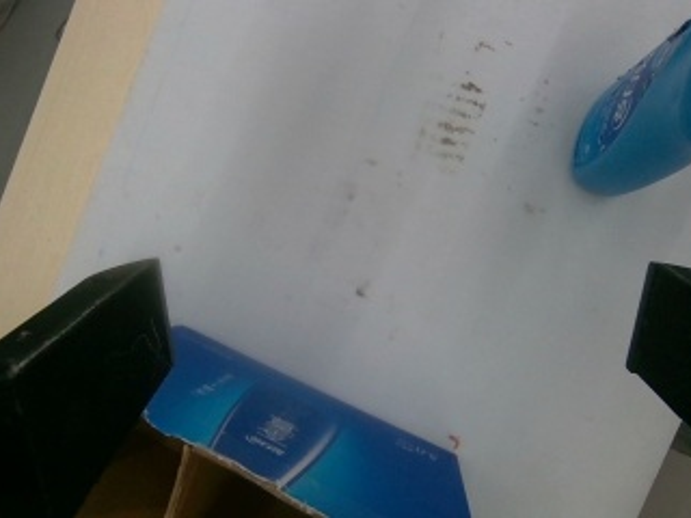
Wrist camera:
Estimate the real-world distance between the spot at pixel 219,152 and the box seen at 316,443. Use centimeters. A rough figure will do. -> 24 centimetres.
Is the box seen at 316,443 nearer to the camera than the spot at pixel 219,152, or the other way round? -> The box seen at 316,443.
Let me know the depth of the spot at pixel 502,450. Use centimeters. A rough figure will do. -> 35 centimetres.
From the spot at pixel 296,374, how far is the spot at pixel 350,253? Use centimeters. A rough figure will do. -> 11 centimetres.
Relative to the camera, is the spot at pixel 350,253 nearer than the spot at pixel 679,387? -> No.
